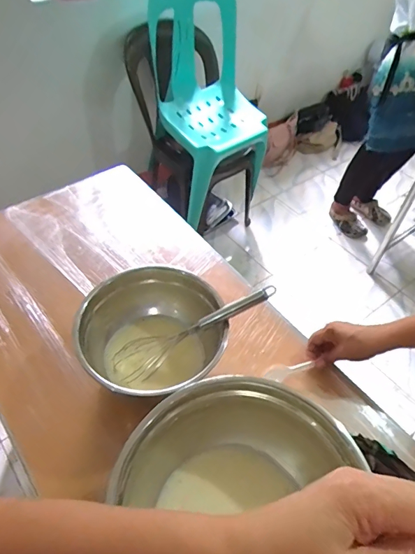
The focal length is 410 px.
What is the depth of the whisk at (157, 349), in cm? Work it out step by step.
Edges: (123, 383), (270, 285)
Actual size: about 26.6 cm
Size in the image = sqrt((270 - 123)^2 + (383 - 285)^2) = 177 px
Distance from the camera = focal length * actual size / size in the image = 410 * 26.6 / 177 = 61.6 cm
